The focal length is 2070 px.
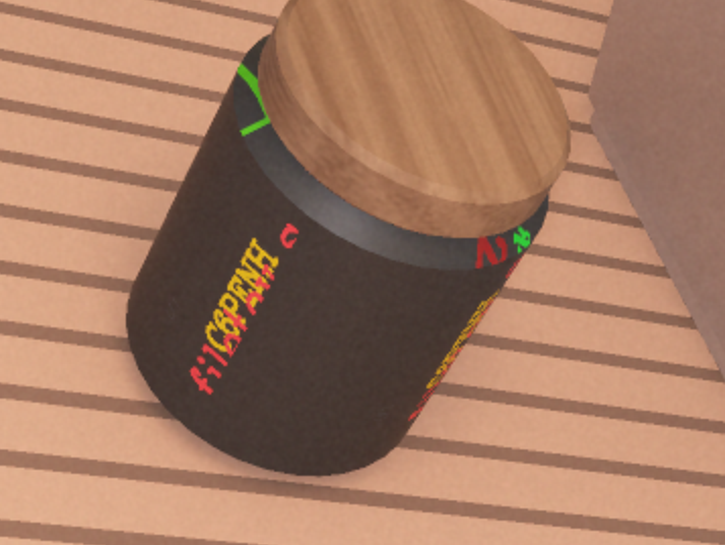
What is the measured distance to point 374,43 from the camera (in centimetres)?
46.3

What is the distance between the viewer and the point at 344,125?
17.32 inches

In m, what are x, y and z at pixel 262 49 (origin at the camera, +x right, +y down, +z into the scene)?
(-0.022, -0.050, 0.466)

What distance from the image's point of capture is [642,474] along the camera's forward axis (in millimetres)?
557

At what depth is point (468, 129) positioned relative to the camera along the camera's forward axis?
0.456 meters

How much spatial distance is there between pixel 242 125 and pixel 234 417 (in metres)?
0.074

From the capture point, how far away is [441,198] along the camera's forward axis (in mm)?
440

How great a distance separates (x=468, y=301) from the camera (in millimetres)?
469

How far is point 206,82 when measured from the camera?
1.951 feet

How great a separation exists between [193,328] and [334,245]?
51 millimetres

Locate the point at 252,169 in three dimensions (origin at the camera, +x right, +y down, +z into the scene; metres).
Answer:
(-0.024, -0.022, 0.454)

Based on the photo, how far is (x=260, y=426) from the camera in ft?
1.604
